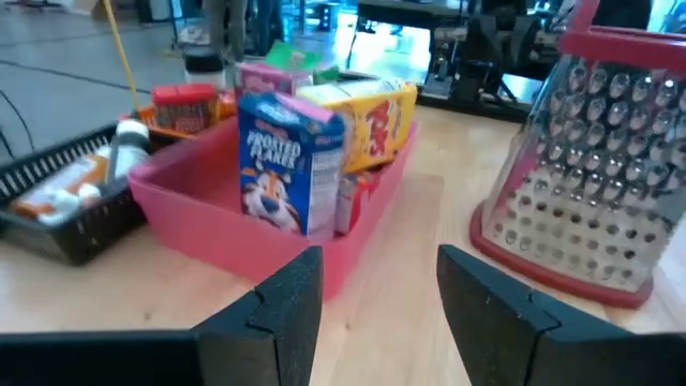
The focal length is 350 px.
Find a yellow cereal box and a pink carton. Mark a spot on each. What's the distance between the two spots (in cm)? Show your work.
Yellow cereal box: at (372, 102), depth ≈ 31.6 cm
Pink carton: at (263, 78), depth ≈ 33.7 cm
Difference in the image plane ≈ 10.9 cm
Depth difference = 33.7 - 31.6 = 2.1 cm
Total distance = √(difference in the image plane² + depth difference²) = √(10.9² + 2.1²) = 11.1 cm
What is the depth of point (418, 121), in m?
0.622
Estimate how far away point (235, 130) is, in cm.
38.2
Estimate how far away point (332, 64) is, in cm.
38.6
